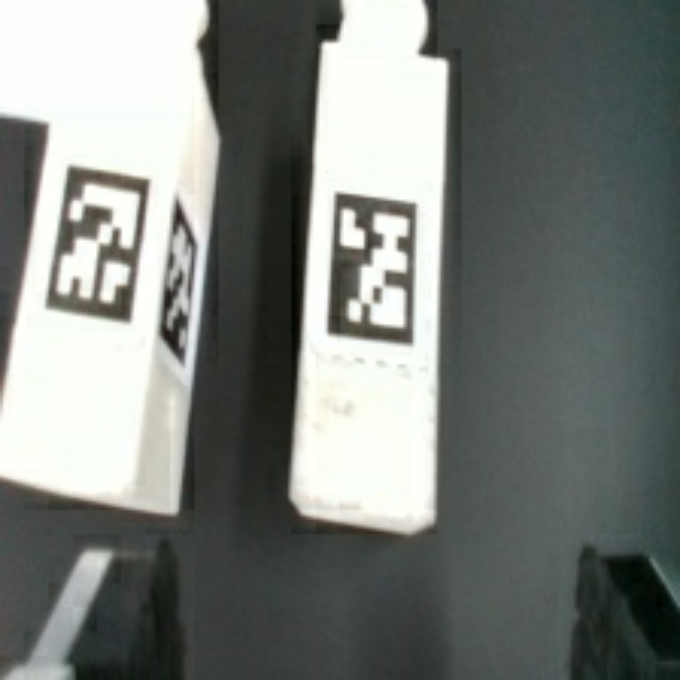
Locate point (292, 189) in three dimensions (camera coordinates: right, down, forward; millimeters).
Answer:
(-15, -24, 142)

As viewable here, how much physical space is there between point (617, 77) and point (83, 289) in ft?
0.507

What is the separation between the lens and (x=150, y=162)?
0.359 ft

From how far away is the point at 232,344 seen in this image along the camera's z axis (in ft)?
0.440

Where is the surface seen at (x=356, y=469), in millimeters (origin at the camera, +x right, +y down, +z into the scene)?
(2, 16, 100)

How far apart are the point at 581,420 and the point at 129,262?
11.9cm

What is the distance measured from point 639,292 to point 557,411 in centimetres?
3.3

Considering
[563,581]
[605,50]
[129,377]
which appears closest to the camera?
[129,377]

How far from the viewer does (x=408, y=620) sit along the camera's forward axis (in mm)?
125

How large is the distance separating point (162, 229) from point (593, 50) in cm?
13.2

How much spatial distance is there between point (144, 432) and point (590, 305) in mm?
121

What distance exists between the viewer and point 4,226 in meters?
0.138

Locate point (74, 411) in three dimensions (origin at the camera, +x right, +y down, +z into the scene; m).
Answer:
(-0.056, 0.009, 0.100)

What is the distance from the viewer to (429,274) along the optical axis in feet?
0.349

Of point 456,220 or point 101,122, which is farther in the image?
point 456,220

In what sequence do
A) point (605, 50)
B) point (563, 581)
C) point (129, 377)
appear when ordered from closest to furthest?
point (129, 377) < point (563, 581) < point (605, 50)

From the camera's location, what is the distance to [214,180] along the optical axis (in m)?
0.139

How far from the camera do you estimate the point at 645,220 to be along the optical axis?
144mm

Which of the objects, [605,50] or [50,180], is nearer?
[50,180]

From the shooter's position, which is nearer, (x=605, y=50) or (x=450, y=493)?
(x=450, y=493)

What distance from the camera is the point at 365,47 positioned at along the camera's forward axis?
115 mm

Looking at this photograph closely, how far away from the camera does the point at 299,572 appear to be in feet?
0.414

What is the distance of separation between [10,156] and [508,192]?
0.483 feet
